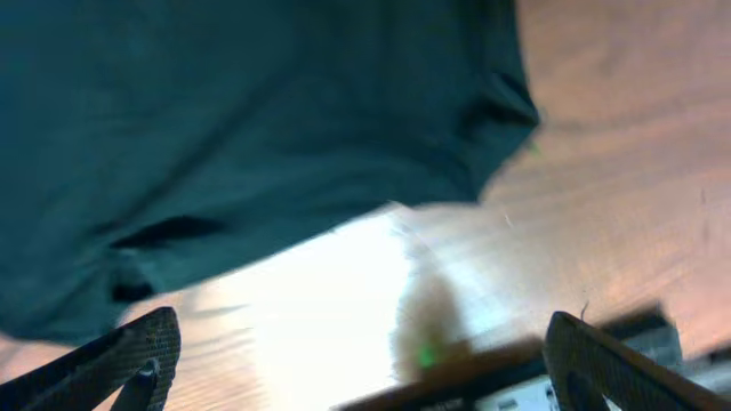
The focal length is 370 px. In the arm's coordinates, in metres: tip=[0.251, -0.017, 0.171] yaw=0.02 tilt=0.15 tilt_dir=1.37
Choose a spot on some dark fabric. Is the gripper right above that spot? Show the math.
Dark fabric: at (219, 123)
Going straight down, the gripper lands at: (354, 182)
Offset right in the image ≈ -0.093 m
Offset up in the image ≈ 0.042 m
Image right, in the arm's axes = (cos(yaw), sin(yaw)) = (cos(0.02), sin(0.02)) = (1.000, 0.020)
Image up, in the arm's axes = (-sin(yaw), cos(yaw)) = (-0.020, 1.000)
Move = offset right · image right + offset up · image up = -0.093 · (1.000, 0.020) + 0.042 · (-0.020, 1.000) = (-0.094, 0.040) m
Goal = tip + move = (0.251, -0.017) + (-0.094, 0.040) = (0.157, 0.023) m
Length of the move = √((-0.094)² + 0.040²) = 0.102 m
Lined up (within 0.02 m)? 0.102 ≥ 0.02, so no
